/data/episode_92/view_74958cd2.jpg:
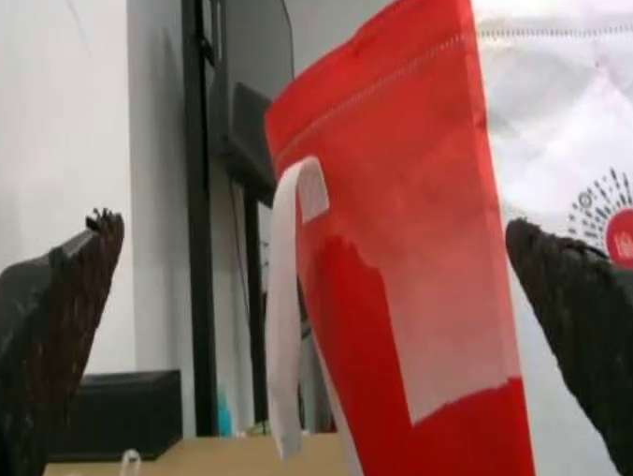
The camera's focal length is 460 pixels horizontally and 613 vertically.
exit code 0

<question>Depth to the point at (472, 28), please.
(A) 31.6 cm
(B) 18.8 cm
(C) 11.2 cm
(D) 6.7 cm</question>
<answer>(B)</answer>
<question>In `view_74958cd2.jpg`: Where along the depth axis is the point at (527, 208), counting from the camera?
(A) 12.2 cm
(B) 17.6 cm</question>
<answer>(B)</answer>
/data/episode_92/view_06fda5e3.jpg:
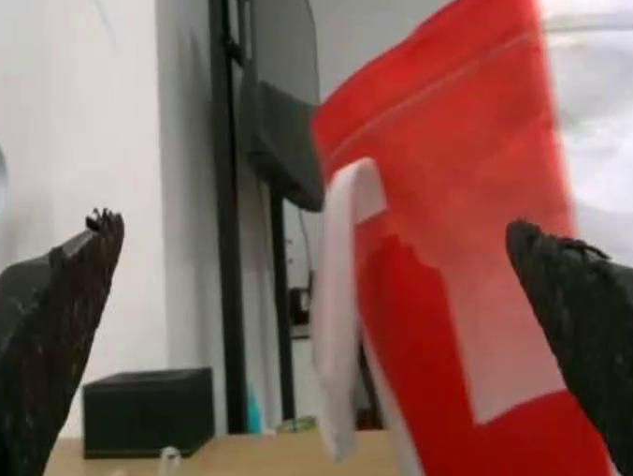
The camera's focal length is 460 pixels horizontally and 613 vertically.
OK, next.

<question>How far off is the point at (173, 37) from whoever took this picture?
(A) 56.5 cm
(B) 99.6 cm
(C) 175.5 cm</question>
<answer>(B)</answer>
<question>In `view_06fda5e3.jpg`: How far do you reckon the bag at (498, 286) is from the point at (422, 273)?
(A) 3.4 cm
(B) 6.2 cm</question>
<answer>(A)</answer>
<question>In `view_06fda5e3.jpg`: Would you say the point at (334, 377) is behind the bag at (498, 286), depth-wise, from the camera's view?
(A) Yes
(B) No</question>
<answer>(A)</answer>
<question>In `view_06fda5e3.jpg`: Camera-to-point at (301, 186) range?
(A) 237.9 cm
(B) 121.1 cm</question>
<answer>(B)</answer>
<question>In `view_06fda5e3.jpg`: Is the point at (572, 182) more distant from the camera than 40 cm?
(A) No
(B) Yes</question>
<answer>(A)</answer>
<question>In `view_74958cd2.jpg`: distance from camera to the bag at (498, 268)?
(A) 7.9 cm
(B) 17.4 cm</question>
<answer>(B)</answer>
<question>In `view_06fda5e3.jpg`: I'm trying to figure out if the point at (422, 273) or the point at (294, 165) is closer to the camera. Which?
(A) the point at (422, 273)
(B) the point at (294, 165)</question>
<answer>(A)</answer>
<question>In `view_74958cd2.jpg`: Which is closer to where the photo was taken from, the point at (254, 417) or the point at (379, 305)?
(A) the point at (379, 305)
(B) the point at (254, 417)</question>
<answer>(A)</answer>
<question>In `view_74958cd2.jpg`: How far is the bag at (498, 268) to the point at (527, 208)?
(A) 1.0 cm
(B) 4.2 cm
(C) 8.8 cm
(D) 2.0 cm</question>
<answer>(D)</answer>
